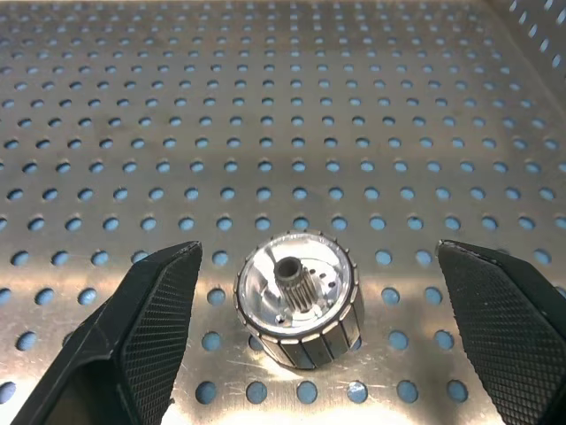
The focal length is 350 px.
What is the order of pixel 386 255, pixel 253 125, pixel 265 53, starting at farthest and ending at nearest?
pixel 265 53 > pixel 253 125 > pixel 386 255

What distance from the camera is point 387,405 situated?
0.392 ft

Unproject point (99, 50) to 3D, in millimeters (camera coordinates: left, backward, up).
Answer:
(132, -259, 120)

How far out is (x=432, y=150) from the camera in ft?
0.630

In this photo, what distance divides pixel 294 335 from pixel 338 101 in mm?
155

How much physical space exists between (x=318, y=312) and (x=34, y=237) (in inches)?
5.53

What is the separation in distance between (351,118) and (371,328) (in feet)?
0.408

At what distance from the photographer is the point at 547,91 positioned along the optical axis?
217mm

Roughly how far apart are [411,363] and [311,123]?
0.136m

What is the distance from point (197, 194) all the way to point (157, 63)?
4.92 inches

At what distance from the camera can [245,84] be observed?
0.232m

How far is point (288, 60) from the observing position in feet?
0.799

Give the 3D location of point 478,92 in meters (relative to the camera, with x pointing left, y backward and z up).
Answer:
(-0.127, -0.220, 0.076)

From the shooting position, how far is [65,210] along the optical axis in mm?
175

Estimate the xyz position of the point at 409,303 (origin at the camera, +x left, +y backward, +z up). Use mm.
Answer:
(-54, -142, -37)

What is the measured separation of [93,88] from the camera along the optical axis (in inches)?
9.11

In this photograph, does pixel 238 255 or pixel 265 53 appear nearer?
pixel 238 255

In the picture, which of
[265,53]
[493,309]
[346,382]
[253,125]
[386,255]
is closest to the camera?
[493,309]

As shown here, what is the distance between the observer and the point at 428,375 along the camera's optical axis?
0.411ft

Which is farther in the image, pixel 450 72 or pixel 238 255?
pixel 450 72

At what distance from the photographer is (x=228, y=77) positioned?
0.235 m

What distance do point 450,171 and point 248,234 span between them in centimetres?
11.1

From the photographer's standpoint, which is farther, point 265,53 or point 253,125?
point 265,53
